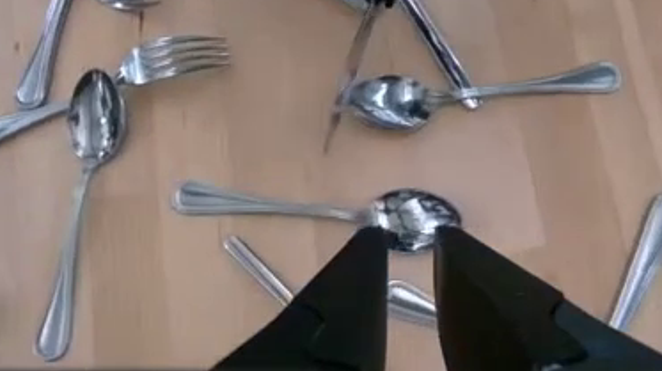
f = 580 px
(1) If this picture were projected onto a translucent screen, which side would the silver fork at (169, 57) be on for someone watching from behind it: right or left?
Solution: Right.
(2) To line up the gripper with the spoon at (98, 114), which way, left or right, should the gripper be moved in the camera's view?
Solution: Left.
